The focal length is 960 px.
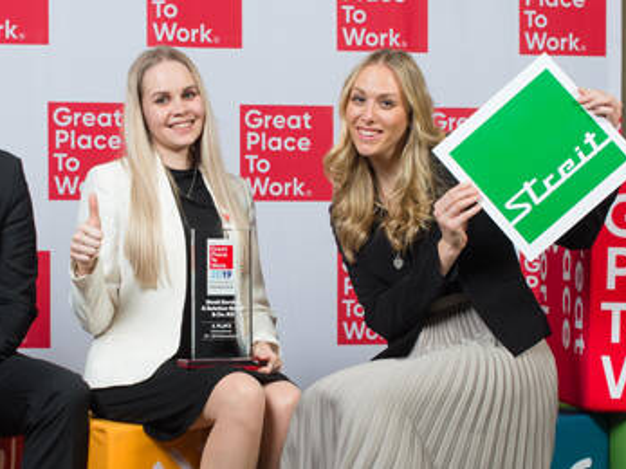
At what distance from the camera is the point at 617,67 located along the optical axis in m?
3.57

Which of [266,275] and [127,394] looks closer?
[127,394]

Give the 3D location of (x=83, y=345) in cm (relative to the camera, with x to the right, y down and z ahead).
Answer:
(-79, 38, 326)

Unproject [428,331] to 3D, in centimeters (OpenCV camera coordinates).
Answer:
(27, 22, 224)

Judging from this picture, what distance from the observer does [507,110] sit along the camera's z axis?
2.17 m

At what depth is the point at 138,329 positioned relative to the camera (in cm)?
237

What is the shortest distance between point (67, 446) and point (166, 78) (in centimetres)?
96

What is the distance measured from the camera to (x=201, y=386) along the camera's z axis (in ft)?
7.25

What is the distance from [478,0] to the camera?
3.52m

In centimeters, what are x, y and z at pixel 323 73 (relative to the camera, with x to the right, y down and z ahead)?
(4, -57, 342)

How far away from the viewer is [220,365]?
228 cm

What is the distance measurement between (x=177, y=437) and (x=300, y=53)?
1635mm

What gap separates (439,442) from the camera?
2.02m

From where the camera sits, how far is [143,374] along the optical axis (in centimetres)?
230

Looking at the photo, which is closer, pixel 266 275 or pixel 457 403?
pixel 457 403

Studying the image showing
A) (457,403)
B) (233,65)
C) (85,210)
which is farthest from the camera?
(233,65)

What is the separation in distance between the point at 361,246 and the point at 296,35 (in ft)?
4.34

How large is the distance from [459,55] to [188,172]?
4.54 feet

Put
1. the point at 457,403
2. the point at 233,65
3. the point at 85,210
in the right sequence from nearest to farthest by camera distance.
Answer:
1. the point at 457,403
2. the point at 85,210
3. the point at 233,65

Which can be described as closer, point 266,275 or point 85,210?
point 85,210

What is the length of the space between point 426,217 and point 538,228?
0.25 meters

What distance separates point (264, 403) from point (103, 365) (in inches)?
17.5

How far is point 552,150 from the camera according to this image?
2.17 m
